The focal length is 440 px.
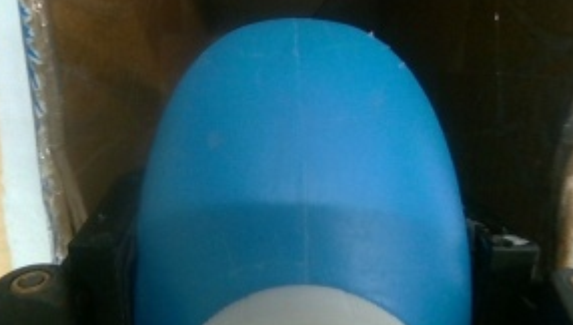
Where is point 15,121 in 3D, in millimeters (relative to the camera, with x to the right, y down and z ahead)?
(-166, -25, 248)

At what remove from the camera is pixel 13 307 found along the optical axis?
5.7cm

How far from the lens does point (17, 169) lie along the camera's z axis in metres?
0.26

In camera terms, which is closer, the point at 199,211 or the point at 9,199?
the point at 199,211

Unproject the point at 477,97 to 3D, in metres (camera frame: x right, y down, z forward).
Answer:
(0.048, -0.017, 0.118)

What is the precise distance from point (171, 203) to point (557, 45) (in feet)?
0.25

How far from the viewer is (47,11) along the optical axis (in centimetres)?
7.6

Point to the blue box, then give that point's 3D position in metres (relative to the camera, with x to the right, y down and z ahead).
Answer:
[89,57], at (-0.044, -0.023, 0.092)

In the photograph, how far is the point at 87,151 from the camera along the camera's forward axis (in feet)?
0.30

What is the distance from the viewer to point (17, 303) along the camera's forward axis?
0.06 m

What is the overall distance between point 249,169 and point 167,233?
0.056 feet

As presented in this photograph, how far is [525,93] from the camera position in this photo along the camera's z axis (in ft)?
0.32

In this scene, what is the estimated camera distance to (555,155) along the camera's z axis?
3.34 inches

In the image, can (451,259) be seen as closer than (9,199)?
Yes

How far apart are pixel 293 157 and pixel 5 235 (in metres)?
0.28

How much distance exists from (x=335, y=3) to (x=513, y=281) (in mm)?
189

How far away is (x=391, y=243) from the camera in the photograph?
0.07 meters

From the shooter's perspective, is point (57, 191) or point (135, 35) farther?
point (135, 35)
